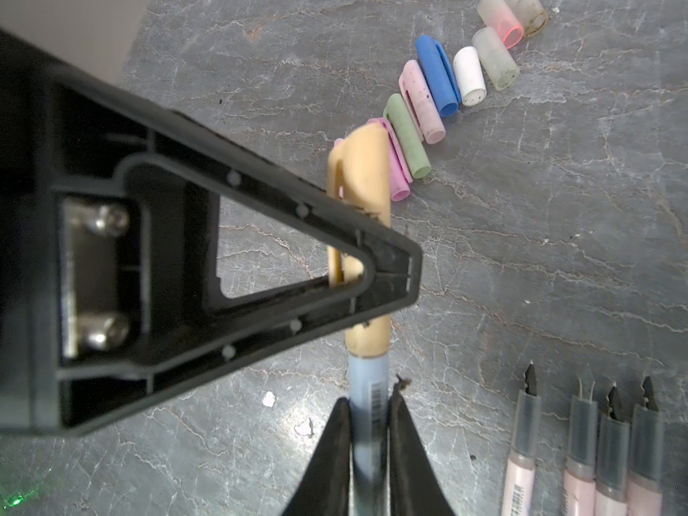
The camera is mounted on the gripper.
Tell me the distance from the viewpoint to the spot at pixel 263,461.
The spot at pixel 263,461 sits about 195 mm away.
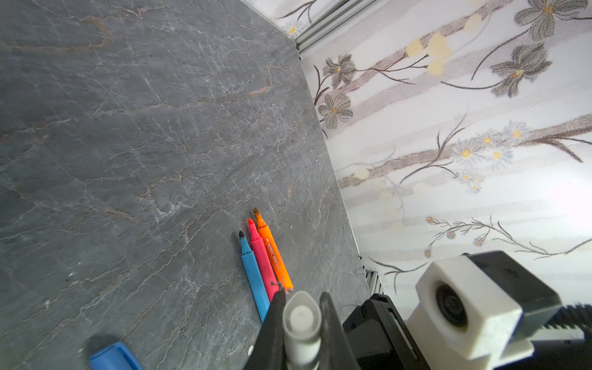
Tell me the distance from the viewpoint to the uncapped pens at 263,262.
The uncapped pens at 263,262 sits about 250 mm away.
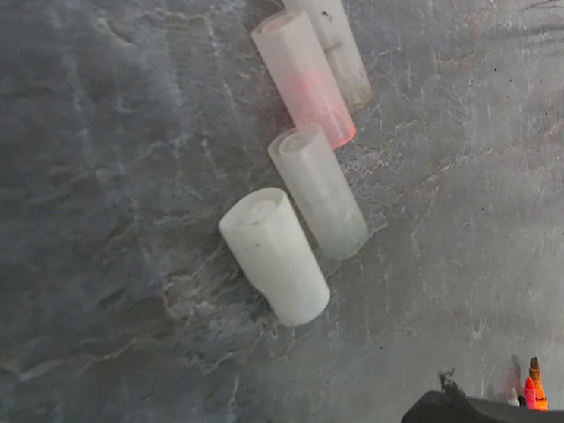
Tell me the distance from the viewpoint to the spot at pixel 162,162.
The spot at pixel 162,162 sits about 114 mm away.
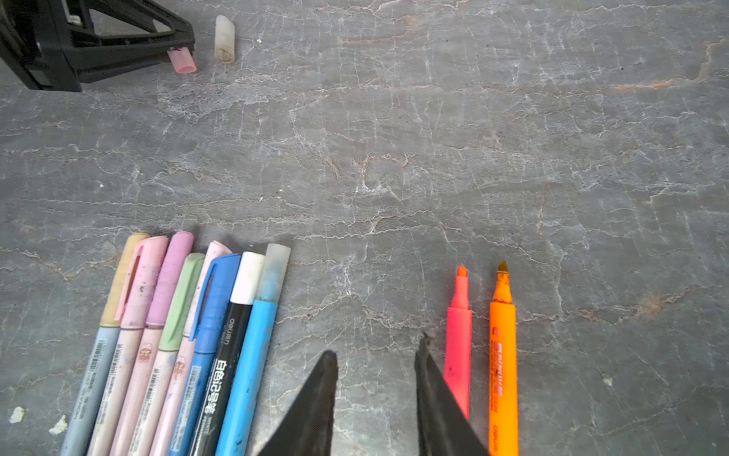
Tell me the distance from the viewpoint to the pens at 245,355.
The pens at 245,355 sits about 159 mm away.
